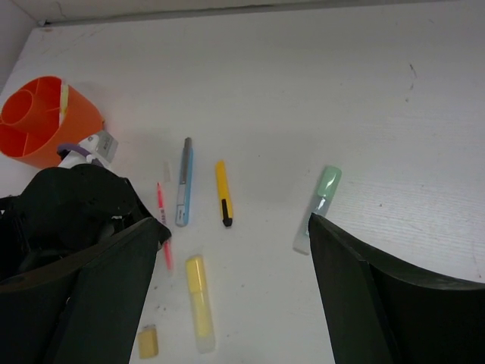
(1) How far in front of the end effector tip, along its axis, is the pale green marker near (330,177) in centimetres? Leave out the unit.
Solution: 18.2
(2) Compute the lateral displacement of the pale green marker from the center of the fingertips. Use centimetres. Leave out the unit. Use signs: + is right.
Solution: 12.2
